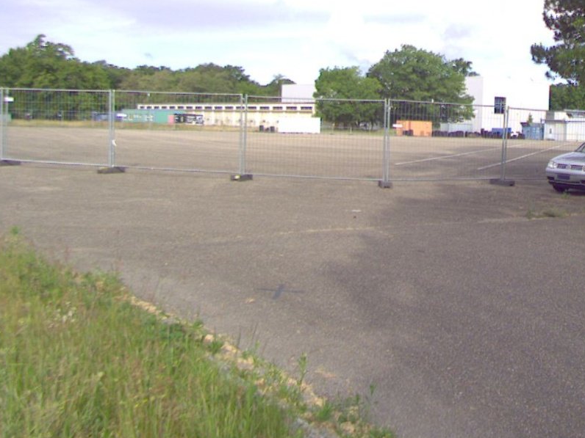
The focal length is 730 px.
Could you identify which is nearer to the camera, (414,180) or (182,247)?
(182,247)

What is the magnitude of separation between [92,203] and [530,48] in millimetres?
13336

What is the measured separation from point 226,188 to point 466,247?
7.75m

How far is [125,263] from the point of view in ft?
25.9

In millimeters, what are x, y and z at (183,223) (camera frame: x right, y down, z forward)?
(-1457, 42, 10616)

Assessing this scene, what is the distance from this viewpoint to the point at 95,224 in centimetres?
1049

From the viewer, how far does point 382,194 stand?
49.1 ft

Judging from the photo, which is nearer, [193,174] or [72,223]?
[72,223]

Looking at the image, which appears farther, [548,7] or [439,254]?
[548,7]

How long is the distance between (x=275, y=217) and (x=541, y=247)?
4.15m

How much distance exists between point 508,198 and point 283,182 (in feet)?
17.3

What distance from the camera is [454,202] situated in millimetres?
13855

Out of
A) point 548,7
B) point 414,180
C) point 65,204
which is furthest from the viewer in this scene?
point 548,7

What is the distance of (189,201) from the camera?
43.7 ft

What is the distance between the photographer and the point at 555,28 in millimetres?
22280

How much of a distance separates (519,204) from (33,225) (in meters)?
8.41

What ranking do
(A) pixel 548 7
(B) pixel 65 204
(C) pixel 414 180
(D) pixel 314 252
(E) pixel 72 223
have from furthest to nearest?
(A) pixel 548 7 > (C) pixel 414 180 > (B) pixel 65 204 > (E) pixel 72 223 > (D) pixel 314 252

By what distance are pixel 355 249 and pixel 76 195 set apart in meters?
7.05

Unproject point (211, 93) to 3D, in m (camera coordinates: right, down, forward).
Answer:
(-1.90, -2.91, 17.96)

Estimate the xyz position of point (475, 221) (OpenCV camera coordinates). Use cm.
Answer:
(290, 7, 1138)

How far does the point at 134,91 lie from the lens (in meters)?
18.7

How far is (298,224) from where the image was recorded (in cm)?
1053

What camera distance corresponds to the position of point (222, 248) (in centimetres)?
873
